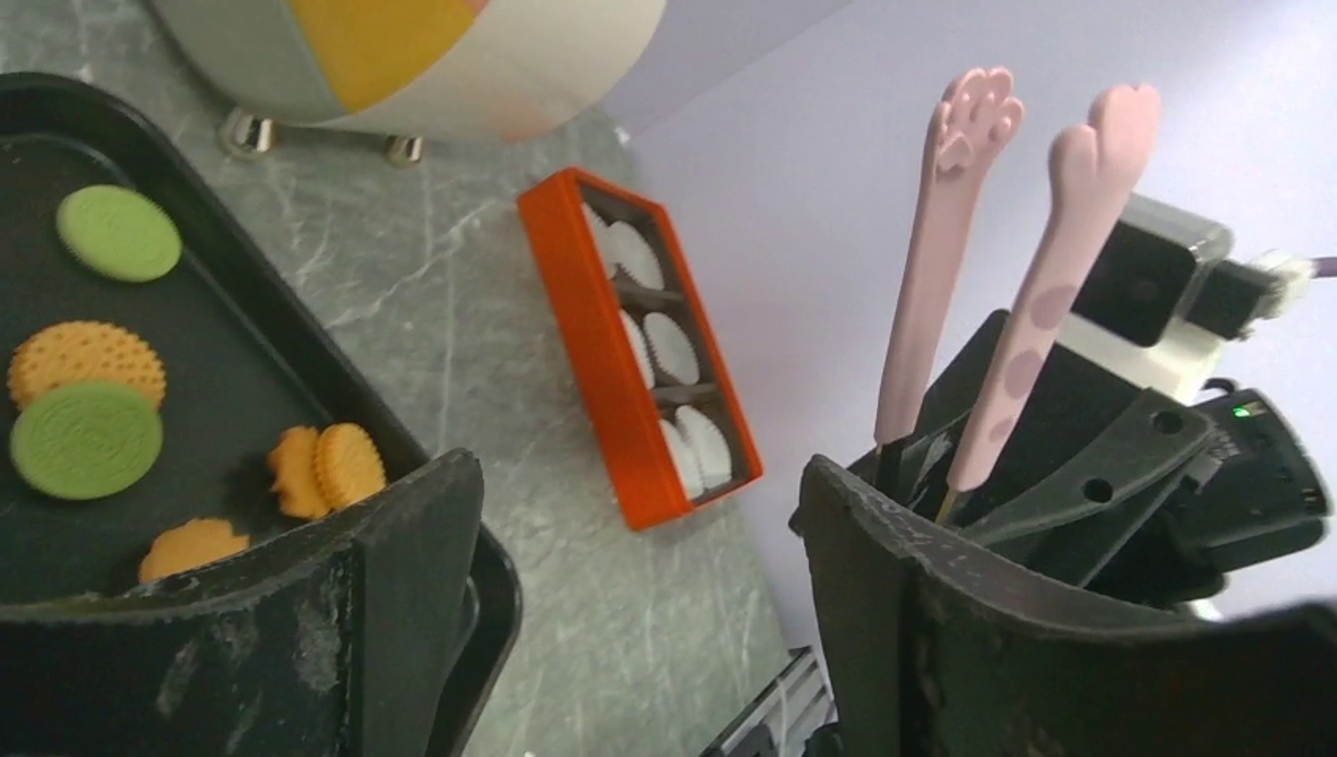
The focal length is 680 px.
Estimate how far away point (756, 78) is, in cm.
87.5
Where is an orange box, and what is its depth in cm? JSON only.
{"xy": [628, 409], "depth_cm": 56.3}
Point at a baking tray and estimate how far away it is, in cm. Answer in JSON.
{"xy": [262, 377], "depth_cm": 33.7}
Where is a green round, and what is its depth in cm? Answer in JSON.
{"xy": [85, 437], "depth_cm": 24.8}
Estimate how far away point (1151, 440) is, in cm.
20.3
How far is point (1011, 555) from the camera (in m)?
0.199
